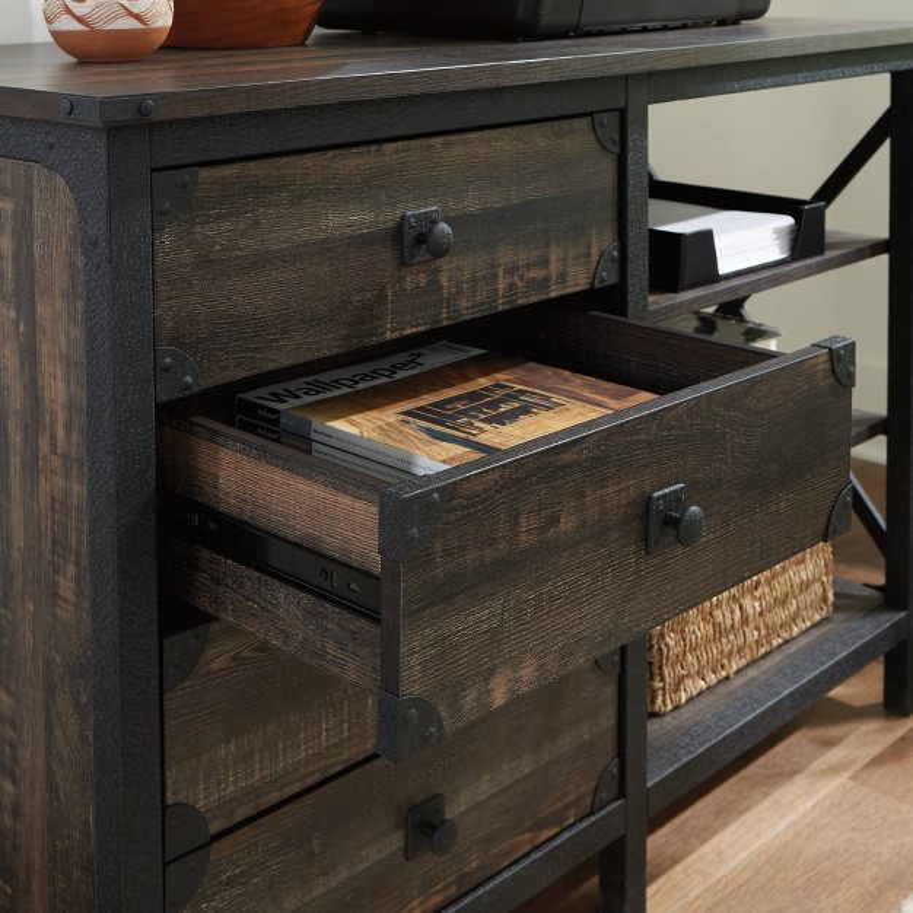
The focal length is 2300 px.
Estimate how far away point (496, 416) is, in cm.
189.1
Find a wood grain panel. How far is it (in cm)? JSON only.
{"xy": [356, 241], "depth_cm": 179.3}
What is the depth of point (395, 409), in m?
1.906
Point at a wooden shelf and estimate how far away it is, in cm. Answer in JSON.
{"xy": [767, 692], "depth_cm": 251.1}
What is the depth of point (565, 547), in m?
1.704
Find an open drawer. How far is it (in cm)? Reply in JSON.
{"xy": [521, 519], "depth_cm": 165.9}
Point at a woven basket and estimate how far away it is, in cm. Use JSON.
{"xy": [738, 627], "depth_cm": 254.2}
